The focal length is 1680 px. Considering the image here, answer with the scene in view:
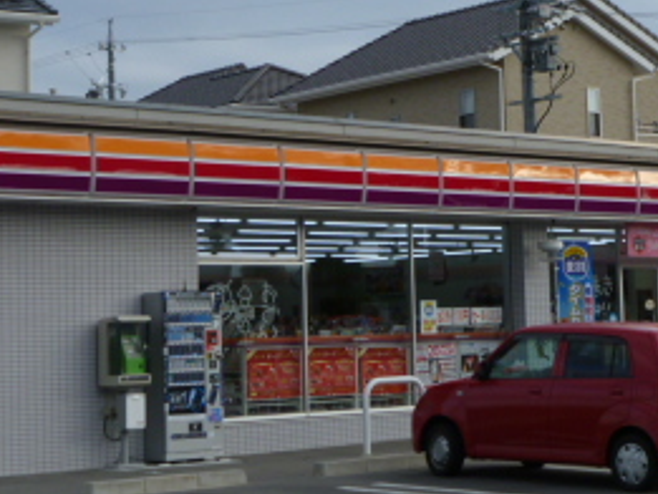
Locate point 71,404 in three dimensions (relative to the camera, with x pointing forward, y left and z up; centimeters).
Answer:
(1944, 289, -177)

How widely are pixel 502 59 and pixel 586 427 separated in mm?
25391

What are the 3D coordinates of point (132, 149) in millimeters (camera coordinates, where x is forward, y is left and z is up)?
(19208, 2216, 1104)

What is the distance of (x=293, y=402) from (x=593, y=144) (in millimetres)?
6147

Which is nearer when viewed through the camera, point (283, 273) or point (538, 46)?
point (283, 273)

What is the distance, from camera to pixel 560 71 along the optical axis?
42.3 meters

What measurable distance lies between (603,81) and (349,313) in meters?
22.9

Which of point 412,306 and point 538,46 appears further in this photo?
point 538,46

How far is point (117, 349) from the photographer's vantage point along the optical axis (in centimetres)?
1933

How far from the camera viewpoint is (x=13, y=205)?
18992 millimetres

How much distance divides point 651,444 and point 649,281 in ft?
35.6

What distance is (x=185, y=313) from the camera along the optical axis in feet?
64.2

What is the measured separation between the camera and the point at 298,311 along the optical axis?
70.9 ft

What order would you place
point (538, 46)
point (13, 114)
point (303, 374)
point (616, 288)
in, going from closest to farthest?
point (13, 114) → point (303, 374) → point (616, 288) → point (538, 46)

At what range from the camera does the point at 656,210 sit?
25.2 meters

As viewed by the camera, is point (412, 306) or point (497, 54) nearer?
point (412, 306)

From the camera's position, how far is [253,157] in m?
20.3

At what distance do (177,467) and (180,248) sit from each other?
2.74 m

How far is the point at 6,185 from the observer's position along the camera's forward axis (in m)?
18.2

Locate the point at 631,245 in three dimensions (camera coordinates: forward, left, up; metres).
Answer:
(25.18, -4.57, 0.01)

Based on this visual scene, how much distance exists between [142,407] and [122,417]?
44 centimetres

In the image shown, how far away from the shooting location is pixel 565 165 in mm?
23859

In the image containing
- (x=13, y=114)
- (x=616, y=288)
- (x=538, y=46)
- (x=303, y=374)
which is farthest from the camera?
(x=538, y=46)
